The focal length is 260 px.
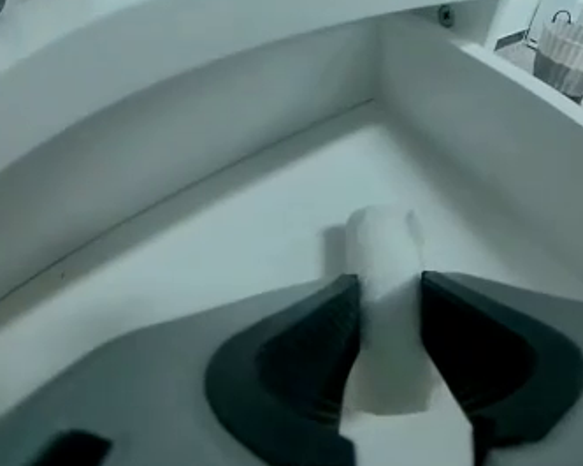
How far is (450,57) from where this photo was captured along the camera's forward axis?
0.325 feet

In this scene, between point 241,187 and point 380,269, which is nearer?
point 380,269

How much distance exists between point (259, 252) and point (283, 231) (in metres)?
0.017

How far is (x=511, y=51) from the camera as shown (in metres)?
1.089

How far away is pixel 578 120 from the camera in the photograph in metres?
0.060

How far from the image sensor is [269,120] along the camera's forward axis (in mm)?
157

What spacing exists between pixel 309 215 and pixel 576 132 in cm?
14.0

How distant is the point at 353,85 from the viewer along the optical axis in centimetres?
16.1

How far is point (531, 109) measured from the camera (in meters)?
0.077

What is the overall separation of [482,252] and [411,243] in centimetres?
5.3

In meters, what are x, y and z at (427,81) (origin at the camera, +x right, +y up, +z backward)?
(0.077, 0.087, -0.124)

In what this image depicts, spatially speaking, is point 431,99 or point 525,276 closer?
point 525,276

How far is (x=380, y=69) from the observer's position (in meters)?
0.154

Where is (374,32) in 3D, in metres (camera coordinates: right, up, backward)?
(0.047, 0.129, -0.133)

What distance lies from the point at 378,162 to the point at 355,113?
48 mm

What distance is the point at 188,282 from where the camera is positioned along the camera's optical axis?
0.150m

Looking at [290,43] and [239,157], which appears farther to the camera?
[239,157]

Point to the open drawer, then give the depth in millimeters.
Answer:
(225, 222), 160 millimeters
